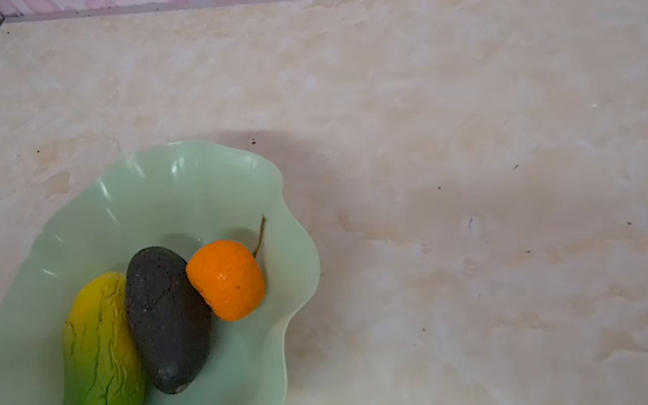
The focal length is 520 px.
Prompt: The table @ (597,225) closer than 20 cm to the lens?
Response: no

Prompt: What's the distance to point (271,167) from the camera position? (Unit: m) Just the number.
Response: 0.331

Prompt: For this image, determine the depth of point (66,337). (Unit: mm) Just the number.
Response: 324

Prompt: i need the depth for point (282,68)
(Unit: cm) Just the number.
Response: 46.9

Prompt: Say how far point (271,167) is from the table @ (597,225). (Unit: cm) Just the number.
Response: 19.7

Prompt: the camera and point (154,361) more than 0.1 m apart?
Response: yes

